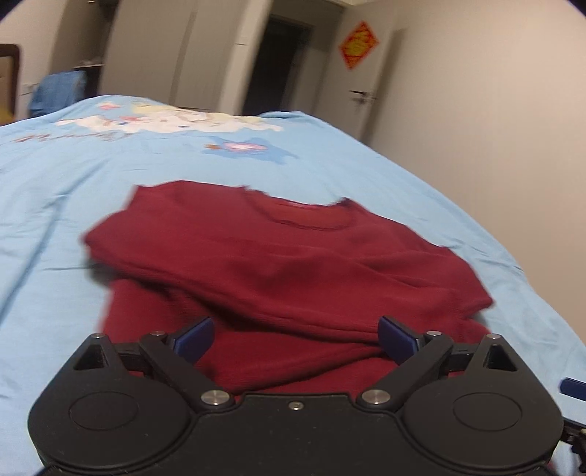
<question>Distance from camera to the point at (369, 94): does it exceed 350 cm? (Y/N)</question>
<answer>N</answer>
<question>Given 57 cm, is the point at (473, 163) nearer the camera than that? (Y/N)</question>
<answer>N</answer>
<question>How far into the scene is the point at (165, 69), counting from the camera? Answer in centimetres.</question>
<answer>approximately 190.6 cm</answer>
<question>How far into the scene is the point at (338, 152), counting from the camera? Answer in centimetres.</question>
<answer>approximately 80.8 cm</answer>
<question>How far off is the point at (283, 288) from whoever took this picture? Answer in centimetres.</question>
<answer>approximately 20.0 cm</answer>
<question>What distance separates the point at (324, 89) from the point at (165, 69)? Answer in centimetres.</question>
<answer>approximately 159.1 cm</answer>
